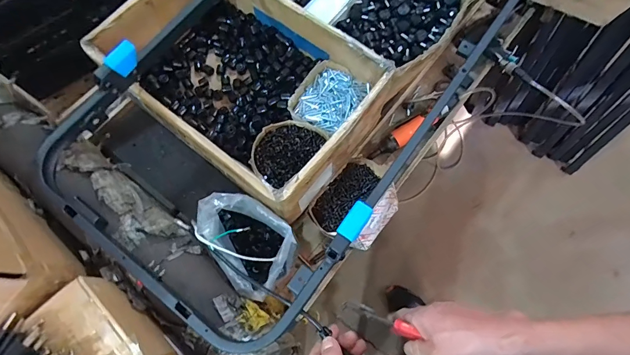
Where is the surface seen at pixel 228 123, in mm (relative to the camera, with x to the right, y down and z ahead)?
(-195, -121, 800)

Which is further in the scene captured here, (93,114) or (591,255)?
(591,255)

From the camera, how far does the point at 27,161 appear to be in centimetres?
58.1

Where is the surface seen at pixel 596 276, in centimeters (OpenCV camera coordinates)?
(109.8, 38.6, 138.9)

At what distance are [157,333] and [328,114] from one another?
1.655 ft

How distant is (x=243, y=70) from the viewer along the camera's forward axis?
86.1 centimetres

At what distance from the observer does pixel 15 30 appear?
151.1cm

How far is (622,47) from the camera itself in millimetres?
1152

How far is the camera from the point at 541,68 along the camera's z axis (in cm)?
131.0

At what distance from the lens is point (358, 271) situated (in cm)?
136.6

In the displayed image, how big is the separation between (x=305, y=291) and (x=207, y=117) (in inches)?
19.54

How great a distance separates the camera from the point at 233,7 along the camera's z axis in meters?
0.877

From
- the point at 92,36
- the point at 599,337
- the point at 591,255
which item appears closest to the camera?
the point at 599,337

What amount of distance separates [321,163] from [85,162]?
40.1 cm

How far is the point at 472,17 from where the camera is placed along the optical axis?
3.292ft

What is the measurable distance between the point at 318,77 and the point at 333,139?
0.231 m

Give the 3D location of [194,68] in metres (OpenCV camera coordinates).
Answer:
(-0.291, -0.261, 0.859)

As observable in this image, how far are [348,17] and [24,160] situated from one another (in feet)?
2.366

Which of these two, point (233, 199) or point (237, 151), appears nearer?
point (233, 199)

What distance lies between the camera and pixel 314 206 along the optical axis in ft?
2.415

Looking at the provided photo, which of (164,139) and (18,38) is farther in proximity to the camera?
(18,38)

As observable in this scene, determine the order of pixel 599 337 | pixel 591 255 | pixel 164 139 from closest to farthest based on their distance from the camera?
pixel 599 337 → pixel 164 139 → pixel 591 255

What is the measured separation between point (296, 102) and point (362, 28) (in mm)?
262
